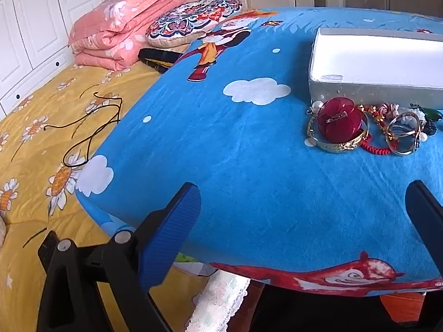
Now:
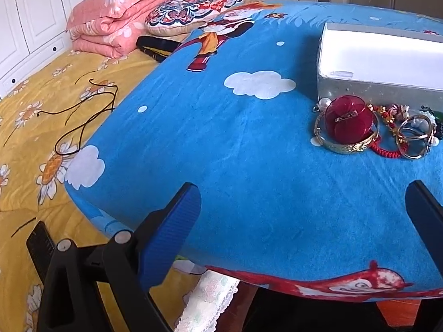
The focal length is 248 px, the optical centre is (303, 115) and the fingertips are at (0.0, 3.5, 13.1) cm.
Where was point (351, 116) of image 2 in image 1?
[340, 117]
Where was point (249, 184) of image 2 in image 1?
[248, 184]
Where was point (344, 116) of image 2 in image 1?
[335, 117]
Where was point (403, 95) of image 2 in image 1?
[393, 94]
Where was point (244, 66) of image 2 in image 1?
[242, 74]
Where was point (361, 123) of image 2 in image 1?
[351, 123]
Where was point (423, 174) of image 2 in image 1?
[413, 169]
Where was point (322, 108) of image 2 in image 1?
[315, 110]
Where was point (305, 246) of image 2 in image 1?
[299, 239]
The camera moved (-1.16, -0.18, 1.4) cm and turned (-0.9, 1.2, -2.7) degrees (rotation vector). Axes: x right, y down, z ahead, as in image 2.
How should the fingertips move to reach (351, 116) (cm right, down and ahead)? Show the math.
Match in image 1: (340, 117)
Lens distortion: small
Corrected for the turn = (340, 117) rotated by (0.9, -1.2, 2.7) degrees = (335, 115)
Parallax in x = 335 - 351 = -16 px
Pixels from centre = 335 - 303 = 32 px
Depth = (focal length × move right - pixels from centre × move ahead) / parallax = (248 × (-1.16) - 32 × 1.4) / (-16) = (-287.68 - 44.8) / (-16) = -332.48 / (-16) = 20.8 cm
Right of the camera = (x - centre x) × depth / focal length = (351 - 303) × 20.8 / 248 = 4.0 cm
Down from the camera = (y - centre y) × depth / focal length = (116 - 115) × 20.8 / 248 = 0.1 cm
From the fingertips = (right, down, depth) - fingertips = (4.0, 0.1, 20.8) - (0.0, 3.5, 13.1) = (4.0, -3.4, 7.7) cm
Would the fingertips close on that exact spot? no
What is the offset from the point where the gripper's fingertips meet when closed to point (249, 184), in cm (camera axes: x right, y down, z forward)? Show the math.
Match in image 1: (248, 184)
Lens distortion: small
Corrected for the turn = (248, 184) rotated by (0.9, -1.2, 2.7) degrees = (240, 177)
Parallax in x = 240 - 249 = -9 px, too small to triangulate
Depth by eye ≈ 18.7 cm
Right of the camera ≈ -4.3 cm
Down from the camera ≈ 5.5 cm
From the fingertips = (right, down, depth) - fingertips = (-4.3, 5.5, 18.7) - (0.0, 3.5, 13.1) = (-4.3, 2.0, 5.6) cm
Would the fingertips close on that exact spot? no
